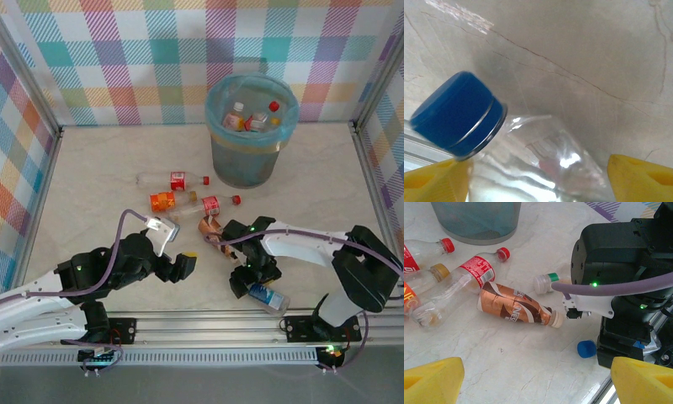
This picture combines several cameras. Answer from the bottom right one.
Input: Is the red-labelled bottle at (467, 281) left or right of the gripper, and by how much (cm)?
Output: Left by 12.7 cm.
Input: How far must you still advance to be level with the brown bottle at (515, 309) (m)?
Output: 0.187 m.
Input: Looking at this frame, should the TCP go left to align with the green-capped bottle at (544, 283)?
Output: No.
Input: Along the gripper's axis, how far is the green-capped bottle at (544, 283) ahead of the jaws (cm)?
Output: 26.5 cm.
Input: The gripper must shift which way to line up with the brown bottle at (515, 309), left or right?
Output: Left.
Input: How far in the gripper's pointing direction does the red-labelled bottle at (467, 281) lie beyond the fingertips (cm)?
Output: 22.2 cm.
